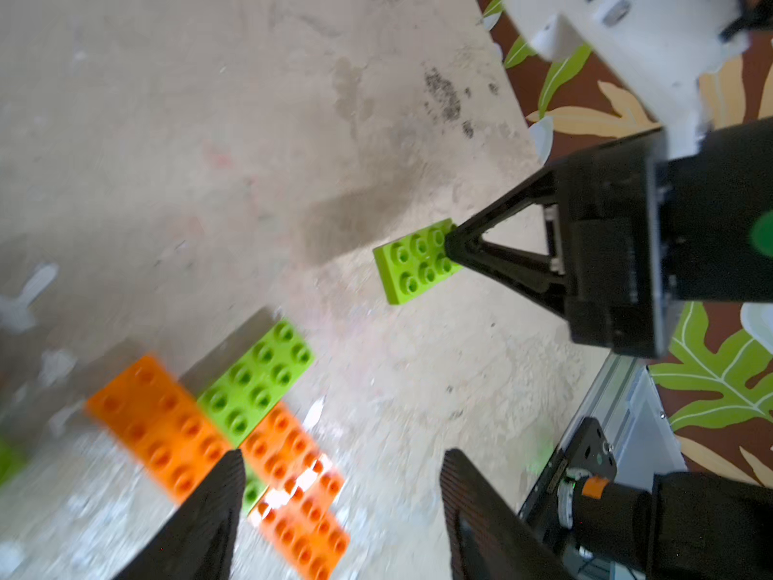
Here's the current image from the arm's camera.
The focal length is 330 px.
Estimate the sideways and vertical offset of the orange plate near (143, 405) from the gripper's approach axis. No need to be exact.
10 centimeters to the left, then 3 centimeters down.
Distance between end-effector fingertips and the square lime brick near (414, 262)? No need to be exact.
Roughly 11 centimeters.
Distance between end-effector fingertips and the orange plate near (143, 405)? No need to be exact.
Roughly 11 centimeters.
